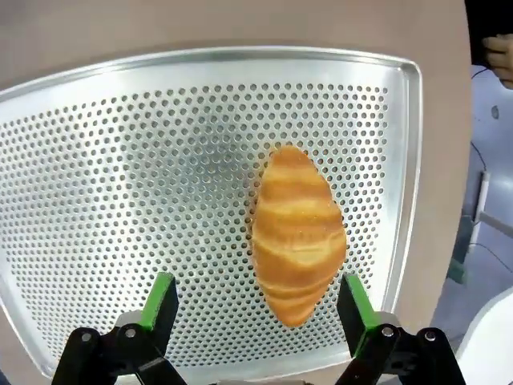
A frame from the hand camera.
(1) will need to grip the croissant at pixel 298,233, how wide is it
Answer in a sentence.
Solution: The physical width of the croissant at pixel 298,233 comes out to 6.4 cm.
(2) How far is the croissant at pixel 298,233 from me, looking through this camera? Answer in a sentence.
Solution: Along the camera's viewing axis, the croissant at pixel 298,233 is 17.7 cm out.
